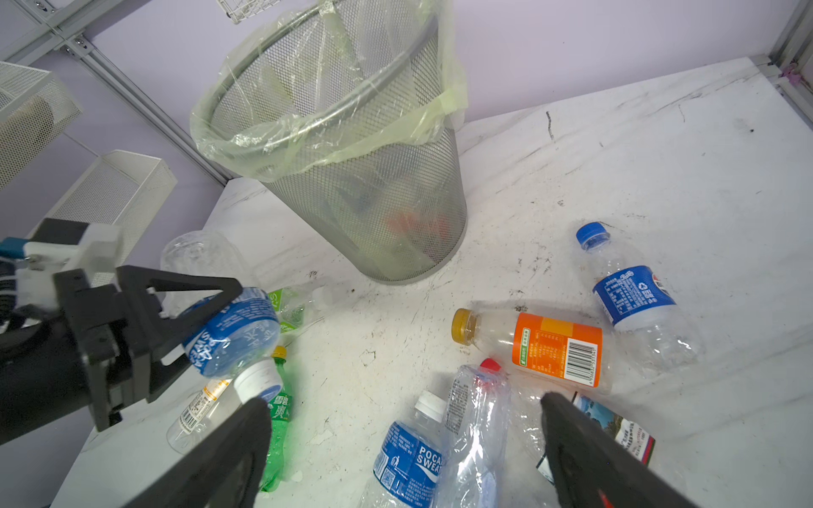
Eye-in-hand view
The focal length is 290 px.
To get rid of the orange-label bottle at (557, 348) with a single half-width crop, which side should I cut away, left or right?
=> Right
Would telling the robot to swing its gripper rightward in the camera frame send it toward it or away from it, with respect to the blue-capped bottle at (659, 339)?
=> Toward it
